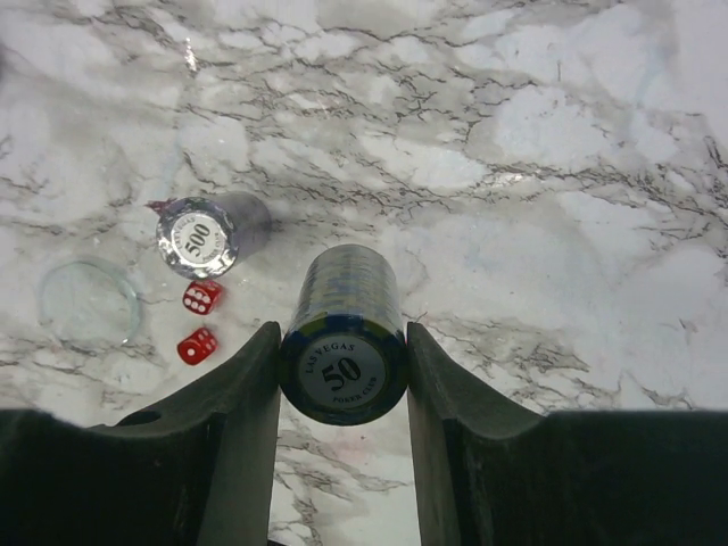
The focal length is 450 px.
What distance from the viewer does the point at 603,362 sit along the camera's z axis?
11.40 inches

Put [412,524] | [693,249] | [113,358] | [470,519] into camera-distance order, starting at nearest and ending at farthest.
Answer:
[470,519]
[693,249]
[113,358]
[412,524]

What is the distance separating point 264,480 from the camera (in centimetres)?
11.2

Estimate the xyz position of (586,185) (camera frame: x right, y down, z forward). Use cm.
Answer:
(13.1, -5.4, 26.4)

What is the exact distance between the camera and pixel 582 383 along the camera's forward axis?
293mm

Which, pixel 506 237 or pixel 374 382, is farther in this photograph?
pixel 506 237

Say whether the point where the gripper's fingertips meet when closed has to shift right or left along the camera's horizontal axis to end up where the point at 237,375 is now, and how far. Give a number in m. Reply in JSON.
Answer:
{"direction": "left", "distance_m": 0.023}

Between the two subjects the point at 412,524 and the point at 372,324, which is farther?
the point at 412,524

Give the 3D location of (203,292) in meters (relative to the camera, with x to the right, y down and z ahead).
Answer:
(-0.099, 0.010, 0.269)

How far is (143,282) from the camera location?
0.935 ft

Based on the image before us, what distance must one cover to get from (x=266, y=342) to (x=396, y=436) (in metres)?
0.210

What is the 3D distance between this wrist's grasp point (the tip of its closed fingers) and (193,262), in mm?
102

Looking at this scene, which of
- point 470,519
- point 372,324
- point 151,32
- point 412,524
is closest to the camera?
point 470,519

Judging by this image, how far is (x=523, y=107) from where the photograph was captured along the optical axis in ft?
0.838

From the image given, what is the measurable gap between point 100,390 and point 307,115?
23.2 centimetres

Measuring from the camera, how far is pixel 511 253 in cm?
27.5

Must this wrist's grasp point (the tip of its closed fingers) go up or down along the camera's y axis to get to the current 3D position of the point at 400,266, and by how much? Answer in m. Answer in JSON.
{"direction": "up", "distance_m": 0.025}

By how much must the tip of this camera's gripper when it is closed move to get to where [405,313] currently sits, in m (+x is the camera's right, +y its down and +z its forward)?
(0.030, 0.004, 0.136)

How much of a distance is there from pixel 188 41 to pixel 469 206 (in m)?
0.188

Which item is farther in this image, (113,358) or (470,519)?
(113,358)

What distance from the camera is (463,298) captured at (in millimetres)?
282

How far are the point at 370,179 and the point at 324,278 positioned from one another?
0.125 m

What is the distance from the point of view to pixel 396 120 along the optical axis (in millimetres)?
259

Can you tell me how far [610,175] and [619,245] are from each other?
1.69 inches

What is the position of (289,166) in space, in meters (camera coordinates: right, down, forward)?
(-0.047, -0.065, 0.266)

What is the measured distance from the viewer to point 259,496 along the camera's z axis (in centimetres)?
10.8

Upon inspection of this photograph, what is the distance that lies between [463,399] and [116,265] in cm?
26.9
